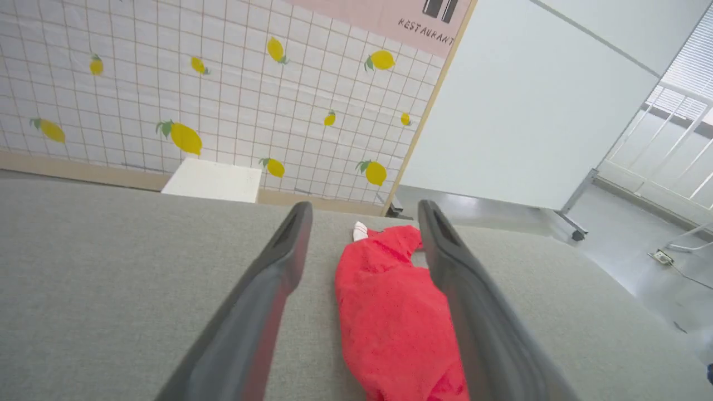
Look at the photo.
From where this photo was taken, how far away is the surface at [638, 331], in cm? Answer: As far as I can tell, the surface at [638, 331] is 39.5 cm from the camera.
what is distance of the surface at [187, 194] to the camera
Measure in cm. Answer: In this image, the depth of the surface at [187, 194] is roughly 68.9 cm.
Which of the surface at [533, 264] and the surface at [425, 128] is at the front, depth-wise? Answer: Of the surface at [533, 264] and the surface at [425, 128], the lower depth value goes to the surface at [533, 264].
